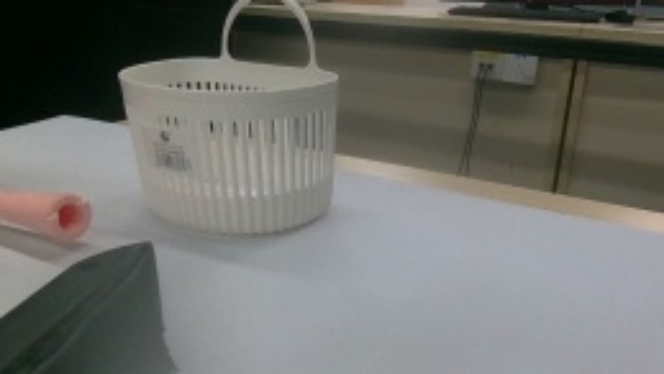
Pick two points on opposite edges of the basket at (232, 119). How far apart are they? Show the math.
True size ≈ 14.2 cm
Opposite edges: (131, 138), (335, 97)
Size in pixels = √((335 - 131)² + (138 - 97)²) = 208 px
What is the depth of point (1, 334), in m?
0.060
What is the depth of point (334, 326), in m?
0.290
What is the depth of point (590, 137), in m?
1.483
